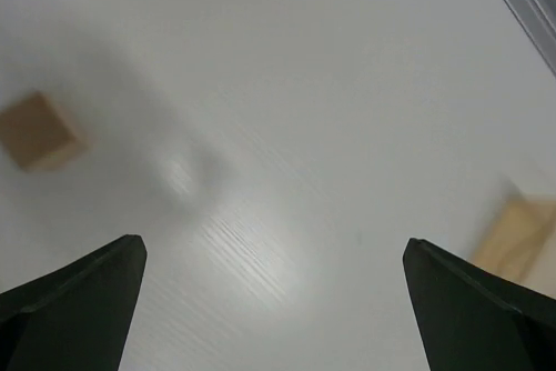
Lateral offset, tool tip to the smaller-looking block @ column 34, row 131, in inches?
My estimate is 6.1 inches to the left.
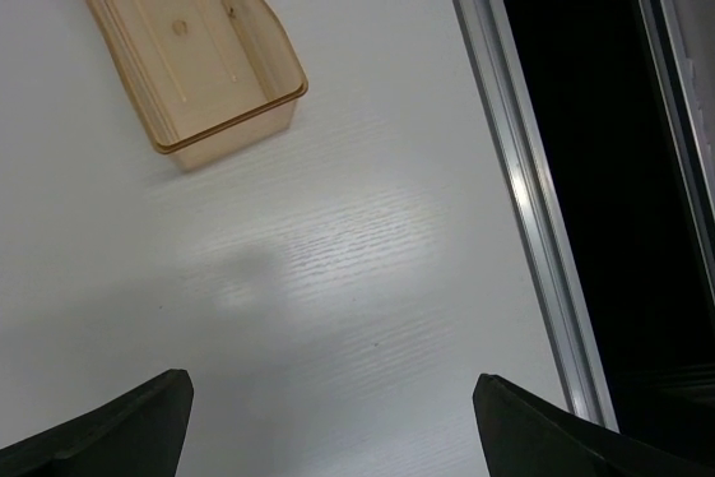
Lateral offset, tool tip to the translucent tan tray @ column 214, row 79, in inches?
My estimate is 2.7 inches to the left.
